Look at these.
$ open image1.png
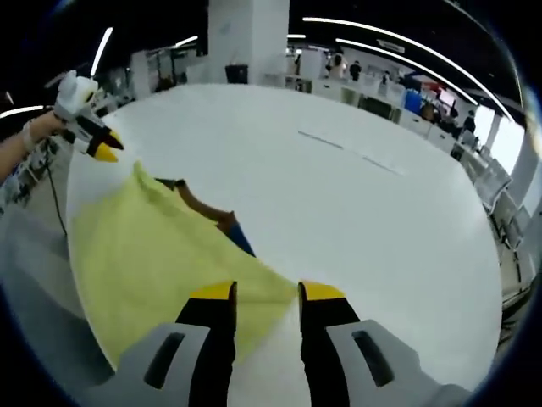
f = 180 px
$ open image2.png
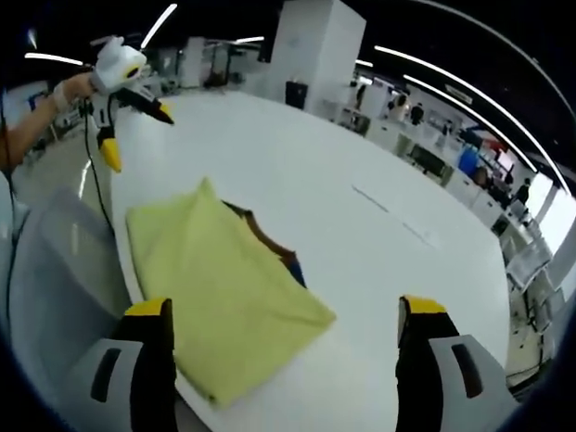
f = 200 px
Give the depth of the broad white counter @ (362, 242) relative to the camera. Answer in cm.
37.5
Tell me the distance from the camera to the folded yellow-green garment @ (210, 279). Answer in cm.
25.4
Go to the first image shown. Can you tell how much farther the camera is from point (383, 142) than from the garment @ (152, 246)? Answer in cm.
27.1
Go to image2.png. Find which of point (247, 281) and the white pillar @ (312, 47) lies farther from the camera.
white pillar @ (312, 47)
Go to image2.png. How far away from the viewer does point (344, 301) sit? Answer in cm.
27.0
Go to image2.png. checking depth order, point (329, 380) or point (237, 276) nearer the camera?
point (329, 380)
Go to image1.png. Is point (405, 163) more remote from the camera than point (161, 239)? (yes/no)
yes
